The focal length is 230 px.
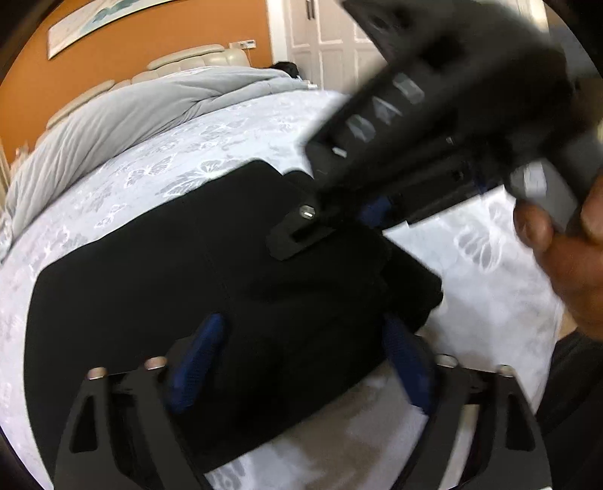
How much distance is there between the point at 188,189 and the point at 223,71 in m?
1.013

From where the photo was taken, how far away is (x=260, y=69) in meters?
0.996

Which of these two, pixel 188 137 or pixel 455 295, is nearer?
pixel 455 295

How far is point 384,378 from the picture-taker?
0.119 m

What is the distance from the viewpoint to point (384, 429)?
9.7 cm

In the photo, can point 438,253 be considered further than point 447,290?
Yes

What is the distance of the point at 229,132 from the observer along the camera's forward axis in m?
0.492

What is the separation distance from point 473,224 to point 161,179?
47.5 cm

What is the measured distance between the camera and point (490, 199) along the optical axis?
0.240 metres

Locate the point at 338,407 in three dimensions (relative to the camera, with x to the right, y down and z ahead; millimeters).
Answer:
(20, 87, 111)

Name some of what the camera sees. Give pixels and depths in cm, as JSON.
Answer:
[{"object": "butterfly-print bedsheet", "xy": [151, 166], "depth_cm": 41.3}]

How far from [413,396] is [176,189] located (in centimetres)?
36.4

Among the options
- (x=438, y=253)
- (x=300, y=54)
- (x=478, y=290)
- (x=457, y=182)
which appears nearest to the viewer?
(x=457, y=182)

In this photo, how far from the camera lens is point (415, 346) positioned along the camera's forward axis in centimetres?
8.2

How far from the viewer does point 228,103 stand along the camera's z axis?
83.1 cm

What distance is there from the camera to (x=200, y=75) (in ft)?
2.398

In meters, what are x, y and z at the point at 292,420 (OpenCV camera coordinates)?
(-0.006, 0.088, 0.099)

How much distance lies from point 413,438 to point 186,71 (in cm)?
184.3
